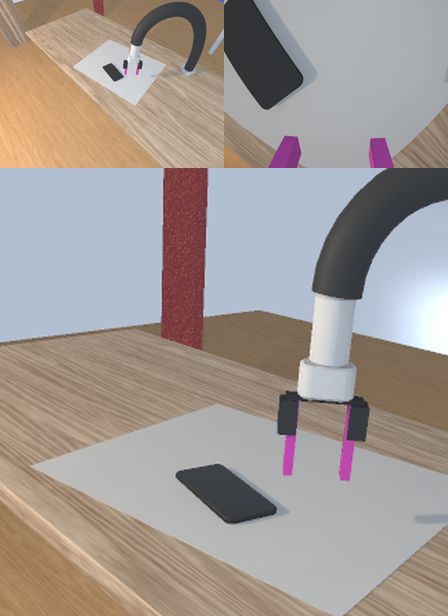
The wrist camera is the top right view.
How far must the jaws travel forward to reach the level of the phone? 65 mm
Relative to the gripper's current aim, how far over and up or down is the phone? 95 mm to the left; 71 mm up
